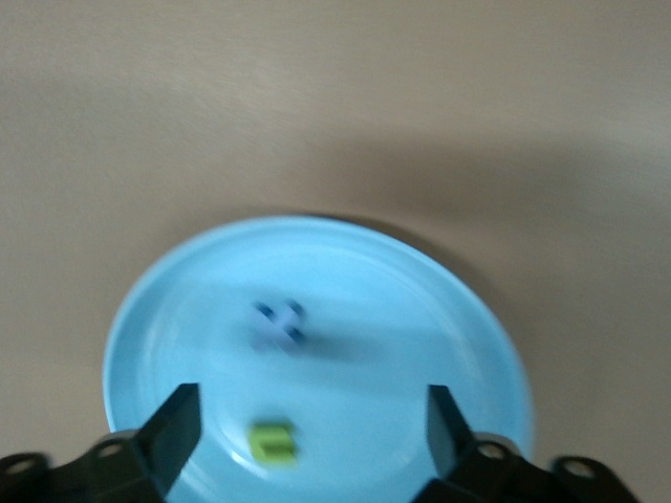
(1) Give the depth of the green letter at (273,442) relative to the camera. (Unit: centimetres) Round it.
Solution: about 21 centimetres
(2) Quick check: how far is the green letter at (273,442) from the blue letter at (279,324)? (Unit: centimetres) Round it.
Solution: about 7 centimetres
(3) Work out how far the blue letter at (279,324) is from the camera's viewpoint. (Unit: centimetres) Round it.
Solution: about 20 centimetres
